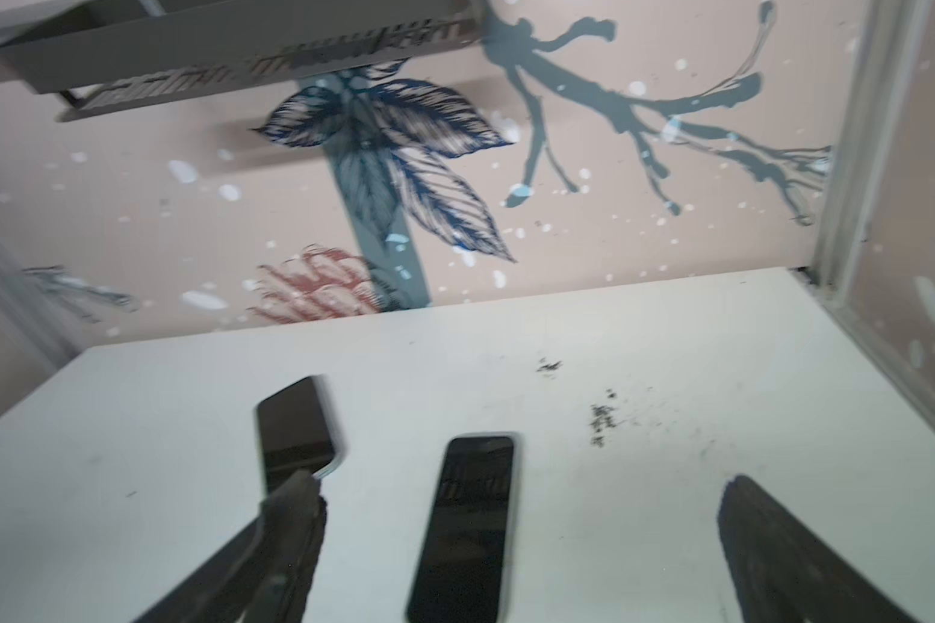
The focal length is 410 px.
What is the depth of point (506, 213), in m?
0.569
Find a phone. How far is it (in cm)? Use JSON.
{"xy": [454, 600], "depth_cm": 30.3}
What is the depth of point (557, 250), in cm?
59.2
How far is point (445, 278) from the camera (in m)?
0.620
